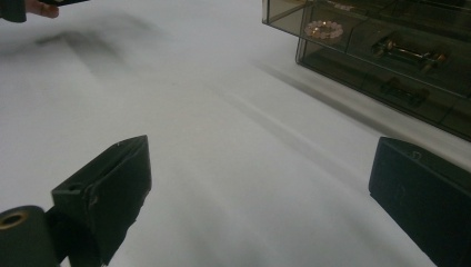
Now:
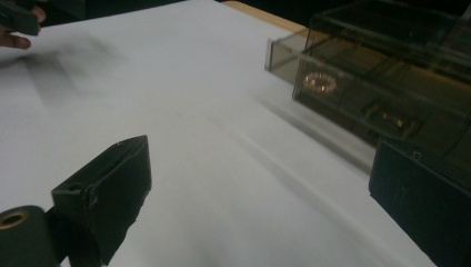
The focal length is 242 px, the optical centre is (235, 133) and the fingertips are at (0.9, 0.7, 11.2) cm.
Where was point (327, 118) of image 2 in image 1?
[334, 81]
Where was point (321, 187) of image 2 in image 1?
[330, 147]
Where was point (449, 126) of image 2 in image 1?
out of view
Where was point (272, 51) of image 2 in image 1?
[269, 2]
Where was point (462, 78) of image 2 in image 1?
out of view
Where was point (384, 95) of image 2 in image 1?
[399, 30]
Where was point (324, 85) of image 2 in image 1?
[329, 31]
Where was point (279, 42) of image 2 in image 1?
out of view
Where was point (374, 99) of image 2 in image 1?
[387, 35]
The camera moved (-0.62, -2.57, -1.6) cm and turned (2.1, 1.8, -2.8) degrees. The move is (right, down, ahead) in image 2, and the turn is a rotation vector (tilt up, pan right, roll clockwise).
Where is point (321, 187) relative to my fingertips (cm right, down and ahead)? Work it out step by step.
Same point in image 1: (330, 147)
Lens distortion: small
Corrected for the turn = (330, 147) rotated by (-2.1, -1.8, 2.8) degrees = (321, 160)
Disparity in y = 160 - 187 = -27 px
Pixels from centre = 160 - 133 = 27 px
Depth = (focal length · move down - pixels from centre · move ahead) / disparity = (242 · (-2.57) - 27 · (-1.6)) / (-27) = (-621.94 - (-43.2)) / (-27) = -578.74 / (-27) = 21.4 cm
Right of the camera = (x - centre x) · depth / focal length = (321 - 235) · 21.4 / 242 = 7.6 cm
Down from the camera = (y - centre y) · depth / focal length = (187 - 133) · 21.4 / 242 = 4.8 cm
From the fingertips = (right, down, depth) - fingertips = (7.6, 4.8, 21.4) - (0.9, 0.7, 11.2) = (6.7, 4.1, 10.2) cm
Between the fingers? no
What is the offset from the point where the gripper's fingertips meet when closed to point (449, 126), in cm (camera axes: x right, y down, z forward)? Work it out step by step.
Same point in image 1: out of view, so can't triangulate
Depth ≈ 14.3 cm
Right of the camera ≈ 12.8 cm
Down from the camera ≈ -0.4 cm
From the fingertips = (right, down, depth) - fingertips = (12.8, -0.4, 14.3) - (0.9, 0.7, 11.2) = (11.9, -1.1, 3.1) cm
Between the fingers? no
